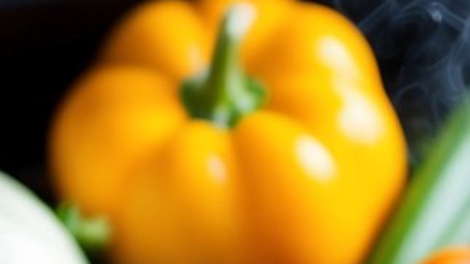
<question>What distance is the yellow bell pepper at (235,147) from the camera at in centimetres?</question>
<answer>106.6 cm</answer>
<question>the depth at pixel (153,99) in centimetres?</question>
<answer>108.3 cm</answer>
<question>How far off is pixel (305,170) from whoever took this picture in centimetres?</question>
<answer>106.0 cm</answer>
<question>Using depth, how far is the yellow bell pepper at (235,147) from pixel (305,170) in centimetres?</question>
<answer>2.7 cm</answer>
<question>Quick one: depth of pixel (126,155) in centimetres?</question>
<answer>107.1 cm</answer>
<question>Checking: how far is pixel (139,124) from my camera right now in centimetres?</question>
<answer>107.3 cm</answer>
